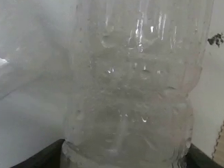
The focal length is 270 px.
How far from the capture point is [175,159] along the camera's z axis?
0.124 meters

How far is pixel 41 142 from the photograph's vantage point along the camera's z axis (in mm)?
148

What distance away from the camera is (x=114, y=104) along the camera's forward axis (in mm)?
127

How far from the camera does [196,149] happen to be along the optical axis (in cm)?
12.1

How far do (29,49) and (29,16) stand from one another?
0.63 inches

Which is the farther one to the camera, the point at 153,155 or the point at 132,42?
the point at 132,42

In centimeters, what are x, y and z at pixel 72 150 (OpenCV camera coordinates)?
(-1.9, 3.3, 13.1)

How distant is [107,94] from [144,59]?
28mm

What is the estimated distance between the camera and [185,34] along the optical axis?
164 mm

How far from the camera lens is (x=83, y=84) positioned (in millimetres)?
144

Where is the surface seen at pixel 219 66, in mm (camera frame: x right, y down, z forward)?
(72, -12, 178)

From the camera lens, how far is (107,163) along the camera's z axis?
12.3cm

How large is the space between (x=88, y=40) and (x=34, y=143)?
0.062 metres

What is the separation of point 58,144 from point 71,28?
0.060 meters

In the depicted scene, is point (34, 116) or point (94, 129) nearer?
point (94, 129)

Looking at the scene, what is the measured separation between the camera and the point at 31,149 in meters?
0.147

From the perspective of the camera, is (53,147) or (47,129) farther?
(47,129)
